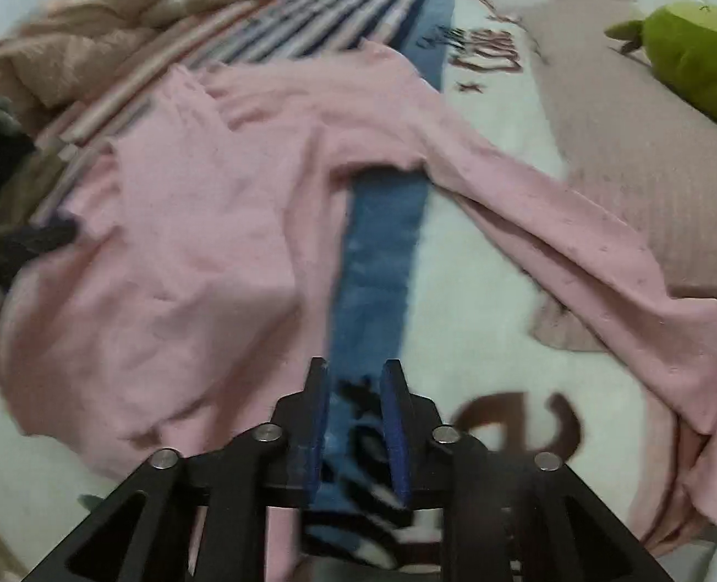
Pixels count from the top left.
Q: What's the range from the camera to the spot at pixel 163,223?
A: 23.3 centimeters
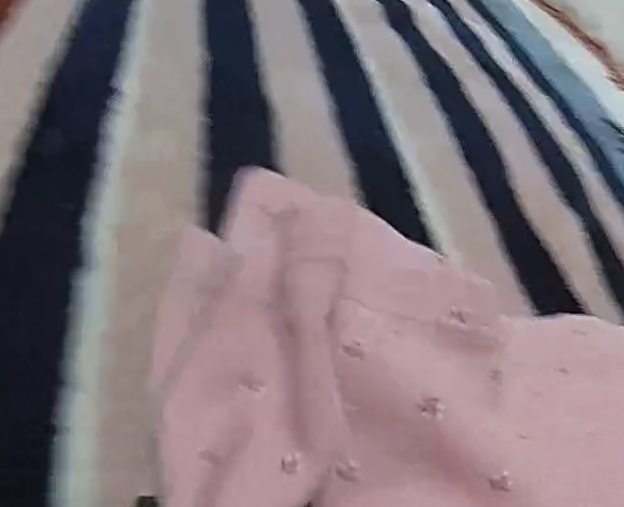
Q: What's the range from the camera to the spot at pixel 343,373?
A: 14.8 centimeters
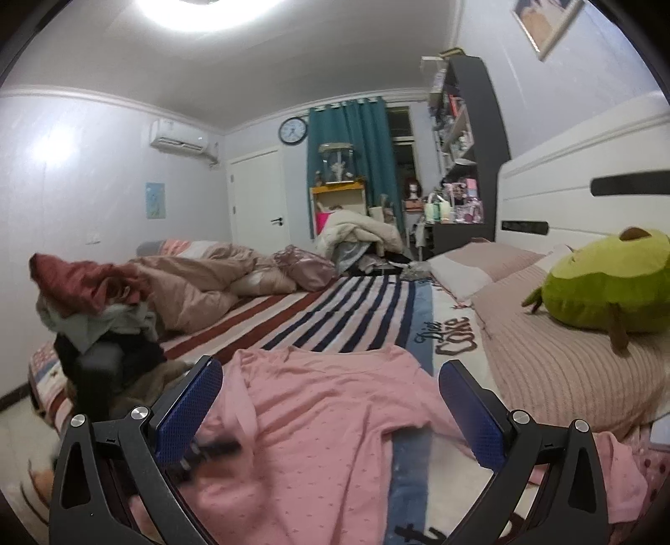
Q: What's the range from the camera to the spot at pixel 205,209?
A: 303.9 centimeters
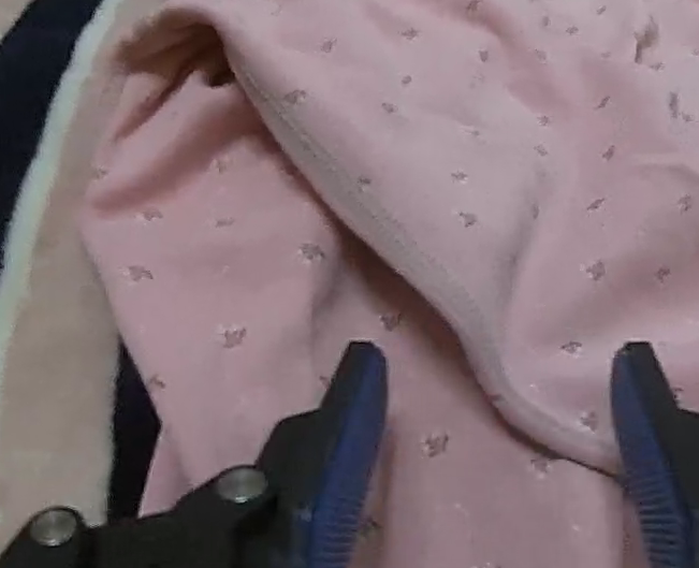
Q: What's the range from the camera to the spot at pixel 523,216?
A: 16.9 centimeters
